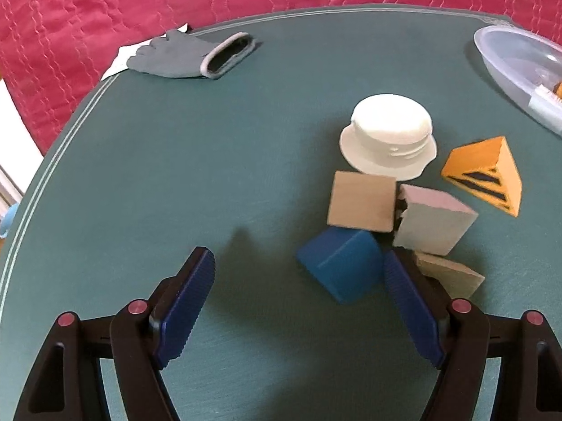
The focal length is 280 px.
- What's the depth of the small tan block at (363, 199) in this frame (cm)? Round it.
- 12 centimeters
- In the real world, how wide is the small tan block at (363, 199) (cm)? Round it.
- 3 centimeters
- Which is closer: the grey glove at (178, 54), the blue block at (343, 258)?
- The blue block
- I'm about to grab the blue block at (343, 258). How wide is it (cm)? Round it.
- 3 centimeters
